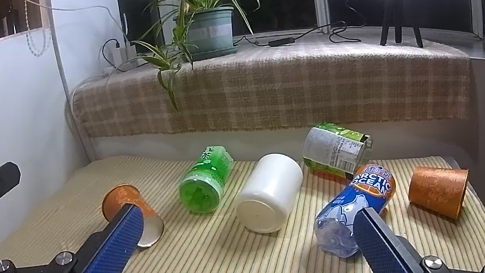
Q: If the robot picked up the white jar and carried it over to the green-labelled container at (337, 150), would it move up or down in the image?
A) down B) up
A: B
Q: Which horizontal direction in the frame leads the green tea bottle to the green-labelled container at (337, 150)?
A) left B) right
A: B
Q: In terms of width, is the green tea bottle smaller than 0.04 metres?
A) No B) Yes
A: A
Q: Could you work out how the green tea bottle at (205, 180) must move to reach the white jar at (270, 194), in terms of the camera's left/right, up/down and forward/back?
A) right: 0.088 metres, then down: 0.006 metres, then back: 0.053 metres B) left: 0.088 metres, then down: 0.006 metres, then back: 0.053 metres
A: A
